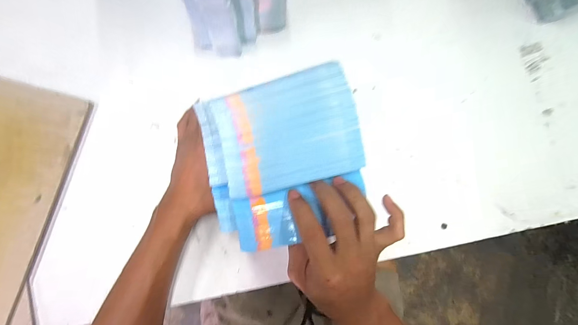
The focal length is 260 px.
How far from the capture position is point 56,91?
339 mm

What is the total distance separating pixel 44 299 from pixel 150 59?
333mm

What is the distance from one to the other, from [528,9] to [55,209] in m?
0.732

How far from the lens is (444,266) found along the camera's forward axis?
998 mm

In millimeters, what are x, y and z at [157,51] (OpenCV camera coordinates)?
(-189, -160, 375)

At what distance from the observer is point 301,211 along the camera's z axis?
0.229 m

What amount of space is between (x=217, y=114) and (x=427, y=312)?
1115mm

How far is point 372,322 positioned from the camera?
0.849 ft

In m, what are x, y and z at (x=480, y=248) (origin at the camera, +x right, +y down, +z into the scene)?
(0.740, 0.334, 1.007)

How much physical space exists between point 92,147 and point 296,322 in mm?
378

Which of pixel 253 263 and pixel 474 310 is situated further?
pixel 474 310

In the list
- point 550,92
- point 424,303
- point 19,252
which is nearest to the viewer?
point 19,252

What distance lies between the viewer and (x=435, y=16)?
0.404 meters

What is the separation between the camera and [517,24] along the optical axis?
1.335ft

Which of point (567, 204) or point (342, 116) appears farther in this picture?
point (567, 204)

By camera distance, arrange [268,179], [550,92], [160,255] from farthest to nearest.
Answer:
[550,92] → [160,255] → [268,179]

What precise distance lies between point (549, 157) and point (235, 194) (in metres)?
0.448

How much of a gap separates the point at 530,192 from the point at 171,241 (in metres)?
0.473

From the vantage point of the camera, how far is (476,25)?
0.406m

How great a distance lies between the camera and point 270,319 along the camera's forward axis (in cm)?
37.9

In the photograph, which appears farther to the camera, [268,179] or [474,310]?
[474,310]

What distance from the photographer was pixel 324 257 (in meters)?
0.221

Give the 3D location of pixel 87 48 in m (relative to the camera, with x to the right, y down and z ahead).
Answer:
(-0.279, -0.157, 0.361)
